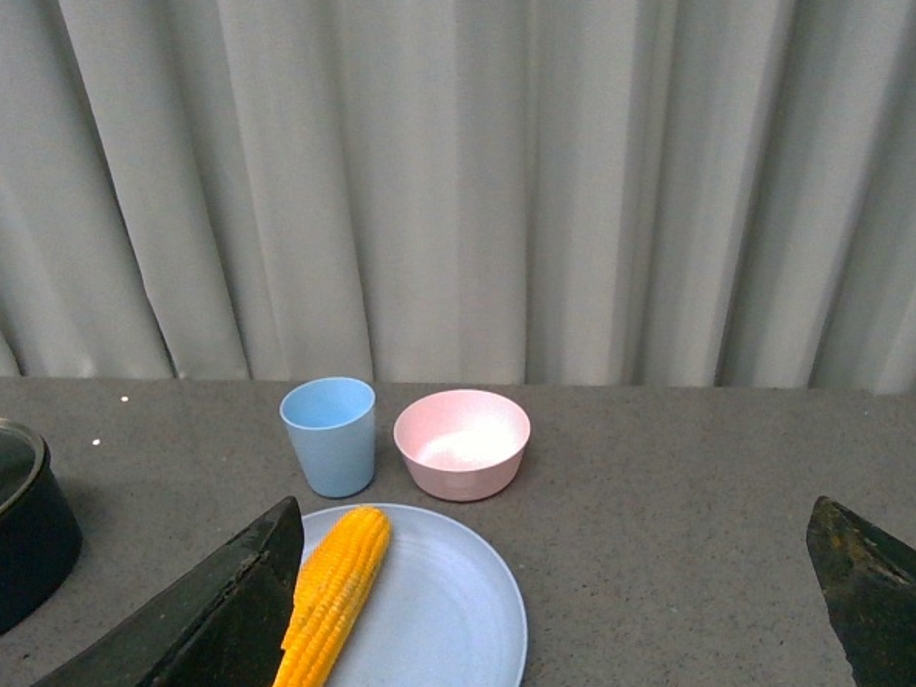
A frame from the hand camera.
- the corn left/right of gripper: left
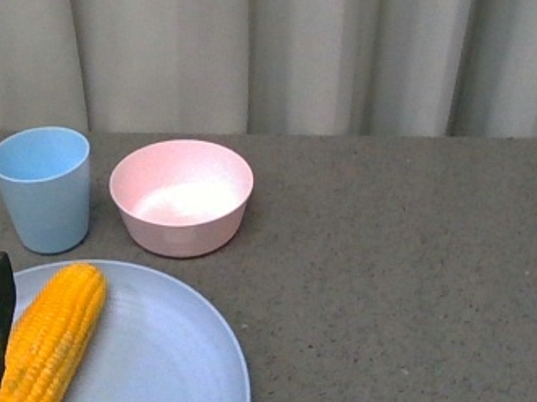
- the corn left/right of gripper: left
